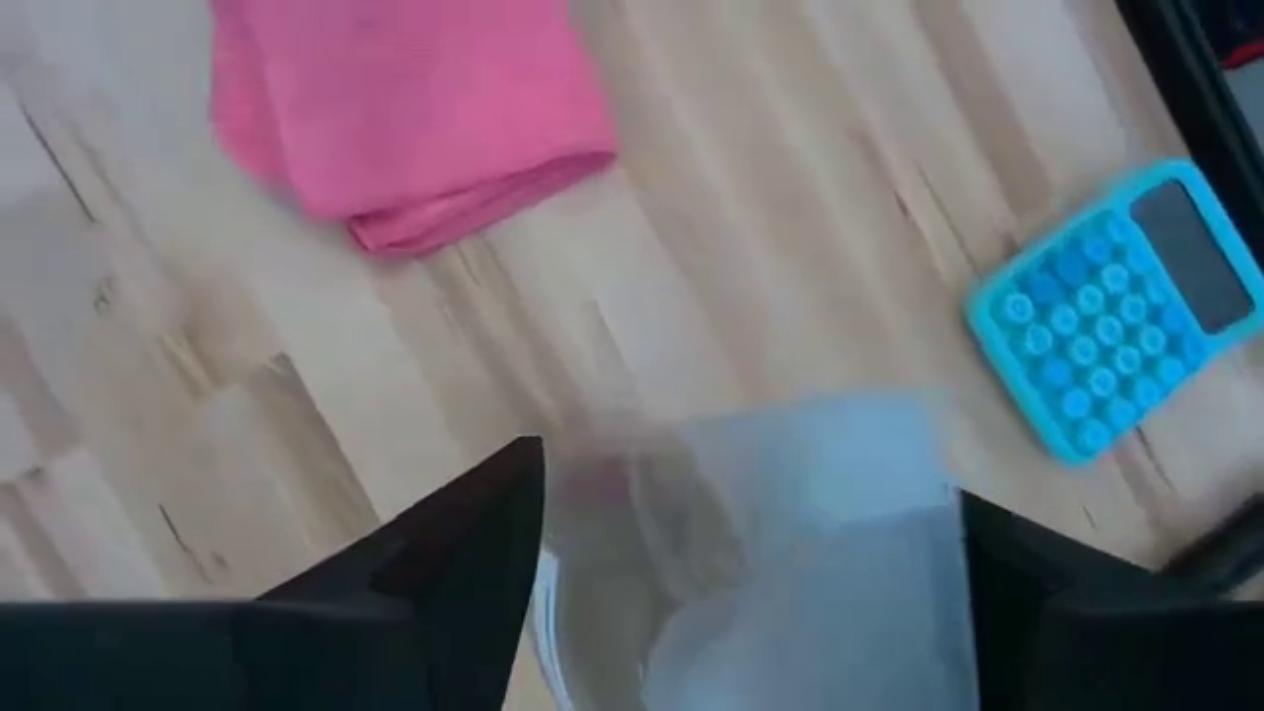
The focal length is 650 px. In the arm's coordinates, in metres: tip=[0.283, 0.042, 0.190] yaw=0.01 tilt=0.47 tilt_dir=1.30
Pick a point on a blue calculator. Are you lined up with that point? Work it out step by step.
Blue calculator: pixel (1126, 297)
Going straight down, the gripper lands at: (592, 431)
Gap right in the image ≈ 0.279 m
Gap up in the image ≈ 0.070 m
Image right, in the arm's axes = (cos(yaw), sin(yaw)) = (cos(0.01), sin(0.01)) = (1.000, 0.010)
Image up, in the arm's axes = (-sin(yaw), cos(yaw)) = (-0.010, 1.000)
Move = gap right × image right + gap up × image up = 0.279 × (1.000, 0.010) + 0.070 × (-0.010, 1.000) = (0.278, 0.073) m
Goal = tip + move = (0.283, 0.042) + (0.278, 0.073) = (0.561, 0.115) m
Distance to move = √(0.278² + 0.073²) = 0.287 m
Lined up (within 0.02 m)? 0.287 ≥ 0.02, so no
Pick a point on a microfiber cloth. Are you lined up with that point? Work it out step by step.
Microfiber cloth: pixel (409, 109)
Going straight down, the gripper lands at: (592, 431)
Gap right in the image ≈ -0.083 m
Gap up in the image ≈ 0.138 m
Image right, in the arm's axes = (cos(yaw), sin(yaw)) = (cos(0.01), sin(0.01)) = (1.000, 0.010)
Image up, in the arm's axes = (-sin(yaw), cos(yaw)) = (-0.010, 1.000)
Move = gap right × image right + gap up × image up = -0.083 × (1.000, 0.010) + 0.138 × (-0.010, 1.000) = (-0.084, 0.137) m
Goal = tip + move = (0.283, 0.042) + (-0.084, 0.137) = (0.199, 0.179) m
Distance to move = √((-0.084)² + 0.137²) = 0.161 m
Lined up (within 0.02 m)? 0.161 ≥ 0.02, so no
